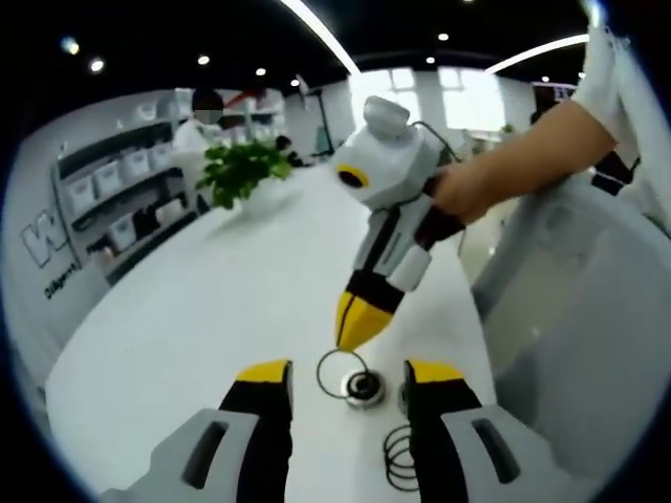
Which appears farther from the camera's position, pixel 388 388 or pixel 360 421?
pixel 388 388

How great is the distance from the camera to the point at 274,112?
133.72 inches

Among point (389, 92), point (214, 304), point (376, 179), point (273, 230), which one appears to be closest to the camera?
point (376, 179)

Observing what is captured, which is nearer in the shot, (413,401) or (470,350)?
(413,401)

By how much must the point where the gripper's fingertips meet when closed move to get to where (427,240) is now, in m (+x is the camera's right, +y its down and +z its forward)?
(0.056, -0.071, 0.035)

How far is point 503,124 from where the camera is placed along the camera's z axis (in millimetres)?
3315

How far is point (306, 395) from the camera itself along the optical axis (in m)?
0.20

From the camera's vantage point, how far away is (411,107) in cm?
380.9

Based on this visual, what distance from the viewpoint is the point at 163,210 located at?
5.523ft

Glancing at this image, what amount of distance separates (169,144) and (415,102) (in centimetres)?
453.7

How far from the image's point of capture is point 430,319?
0.828 ft

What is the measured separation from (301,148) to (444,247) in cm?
483.4

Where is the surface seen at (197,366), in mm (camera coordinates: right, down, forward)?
(-203, 151, 236)

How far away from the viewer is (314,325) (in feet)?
0.92

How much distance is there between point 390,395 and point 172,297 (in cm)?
49.2

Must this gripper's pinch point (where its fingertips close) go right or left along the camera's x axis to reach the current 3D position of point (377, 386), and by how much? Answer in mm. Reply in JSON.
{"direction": "right", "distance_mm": 28}

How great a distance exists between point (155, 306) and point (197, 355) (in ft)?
0.87

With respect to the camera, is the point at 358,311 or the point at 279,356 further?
the point at 279,356

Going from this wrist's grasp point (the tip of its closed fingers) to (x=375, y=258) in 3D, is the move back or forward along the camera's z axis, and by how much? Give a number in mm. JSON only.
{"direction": "forward", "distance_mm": 66}

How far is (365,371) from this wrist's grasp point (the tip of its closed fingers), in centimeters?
9.1

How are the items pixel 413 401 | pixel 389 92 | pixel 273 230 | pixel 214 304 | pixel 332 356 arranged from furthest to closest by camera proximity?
1. pixel 389 92
2. pixel 273 230
3. pixel 214 304
4. pixel 332 356
5. pixel 413 401

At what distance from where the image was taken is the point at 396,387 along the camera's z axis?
18.8 centimetres

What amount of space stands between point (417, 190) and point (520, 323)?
19.5 centimetres

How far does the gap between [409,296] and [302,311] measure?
0.15 meters

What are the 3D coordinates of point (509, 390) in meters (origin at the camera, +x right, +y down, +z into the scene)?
(0.175, 0.139, 0.154)

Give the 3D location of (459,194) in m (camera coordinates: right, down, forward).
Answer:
(0.096, -0.053, 0.161)

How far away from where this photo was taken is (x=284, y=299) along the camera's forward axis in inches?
13.26
